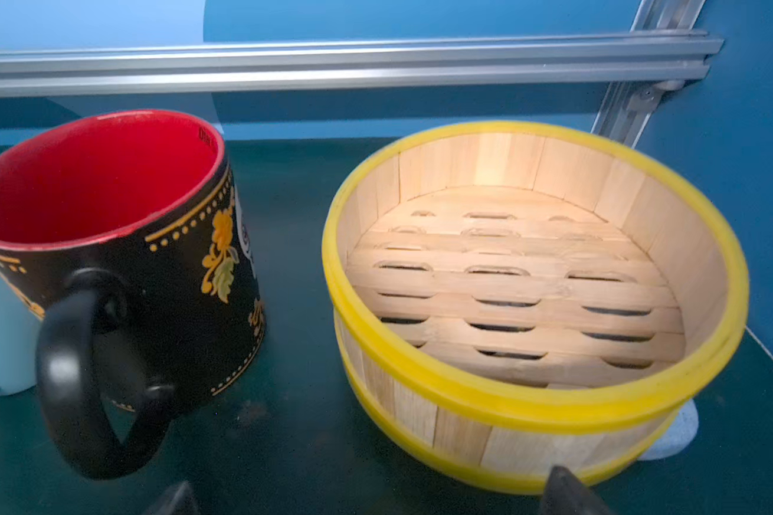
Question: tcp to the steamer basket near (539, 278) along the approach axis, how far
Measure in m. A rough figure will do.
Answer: 0.12 m from the fingertips.

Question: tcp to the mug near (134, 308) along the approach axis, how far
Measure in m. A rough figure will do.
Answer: 0.07 m from the fingertips.

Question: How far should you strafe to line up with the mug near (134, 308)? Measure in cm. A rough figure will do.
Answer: Should be 9 cm to the left.

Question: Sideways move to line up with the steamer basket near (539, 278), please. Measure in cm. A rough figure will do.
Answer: About 10 cm to the right, I think.

